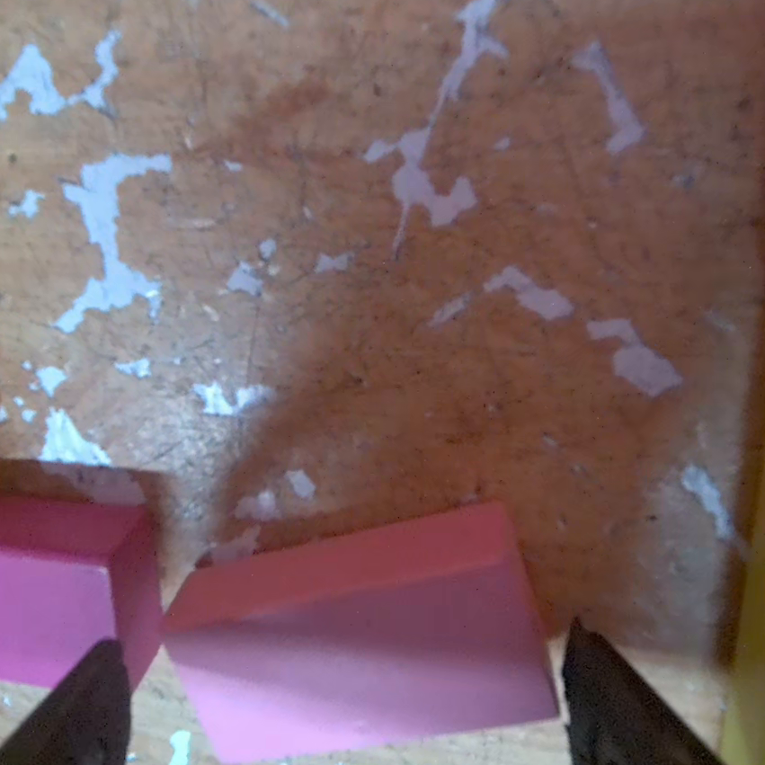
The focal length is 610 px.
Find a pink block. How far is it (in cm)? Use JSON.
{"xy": [363, 640], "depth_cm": 9.5}
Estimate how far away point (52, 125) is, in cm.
9.7
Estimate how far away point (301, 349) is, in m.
0.100
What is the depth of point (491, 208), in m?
0.088
